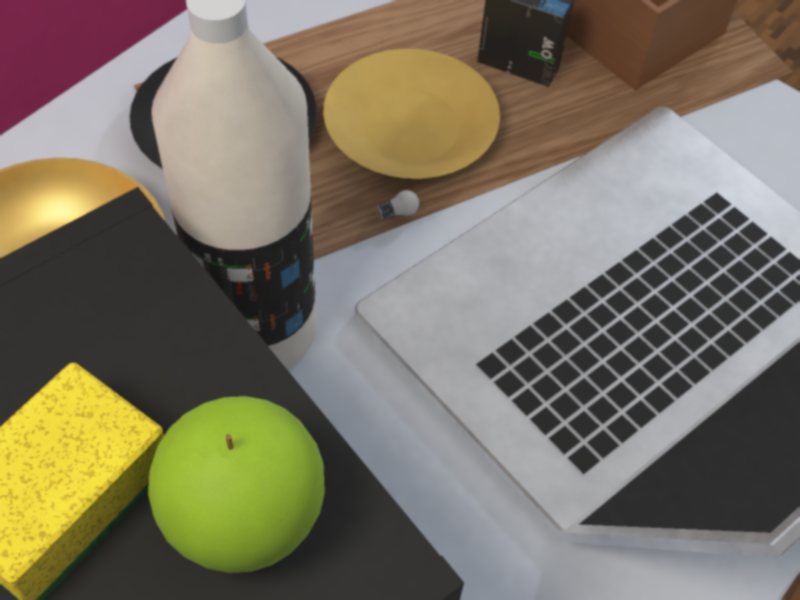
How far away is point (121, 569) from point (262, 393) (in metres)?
0.111

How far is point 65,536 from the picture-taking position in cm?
48.4

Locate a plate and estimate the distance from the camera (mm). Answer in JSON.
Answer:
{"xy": [411, 113], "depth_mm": 945}

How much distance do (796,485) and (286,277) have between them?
33.2 centimetres

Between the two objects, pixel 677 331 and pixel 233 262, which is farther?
pixel 677 331

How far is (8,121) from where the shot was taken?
129.1 centimetres

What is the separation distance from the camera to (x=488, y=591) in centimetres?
71.8

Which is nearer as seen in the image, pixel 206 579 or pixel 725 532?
pixel 206 579

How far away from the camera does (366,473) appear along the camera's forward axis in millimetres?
542

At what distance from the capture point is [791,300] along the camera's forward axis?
841mm

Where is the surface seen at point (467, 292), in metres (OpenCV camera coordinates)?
(0.051, -0.006, 0.833)

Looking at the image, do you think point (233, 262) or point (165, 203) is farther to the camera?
point (165, 203)

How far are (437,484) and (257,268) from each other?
19.9 cm

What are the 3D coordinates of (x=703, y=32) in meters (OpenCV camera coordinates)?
(0.272, -0.240, 0.987)

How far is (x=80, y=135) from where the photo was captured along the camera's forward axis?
0.924 metres

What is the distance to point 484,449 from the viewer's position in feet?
2.500

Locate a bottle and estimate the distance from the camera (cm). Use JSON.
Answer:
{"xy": [241, 173], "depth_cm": 61.3}

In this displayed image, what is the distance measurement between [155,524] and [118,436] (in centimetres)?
4.9

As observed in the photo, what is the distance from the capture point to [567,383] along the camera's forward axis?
79.1 centimetres
